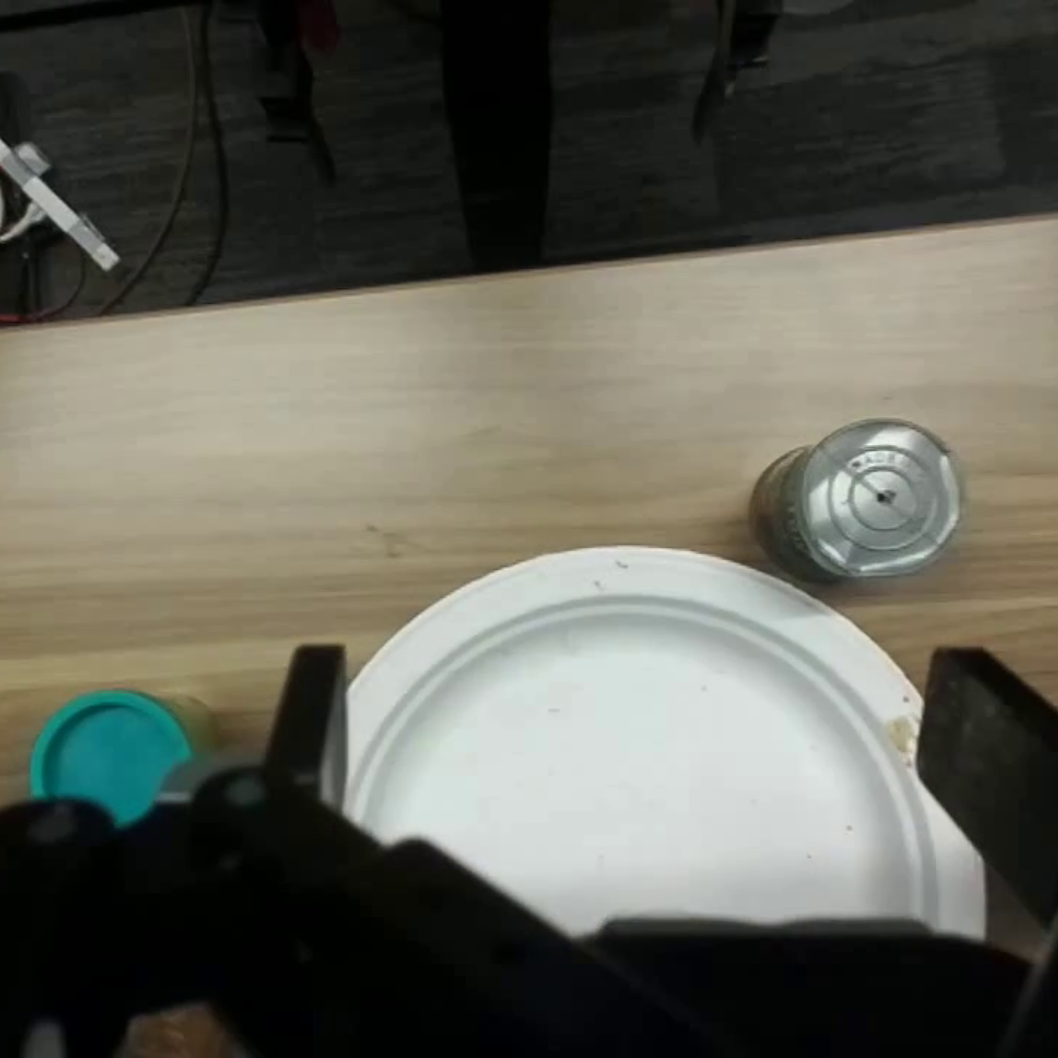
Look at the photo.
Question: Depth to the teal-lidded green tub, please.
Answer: 32.8 cm

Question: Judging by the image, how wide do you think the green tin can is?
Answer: 4.3 cm

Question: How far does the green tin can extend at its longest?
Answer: 6.4 cm

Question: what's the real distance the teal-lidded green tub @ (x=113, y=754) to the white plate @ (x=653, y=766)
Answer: 17.4 cm

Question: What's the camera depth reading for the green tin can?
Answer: 29.8 cm

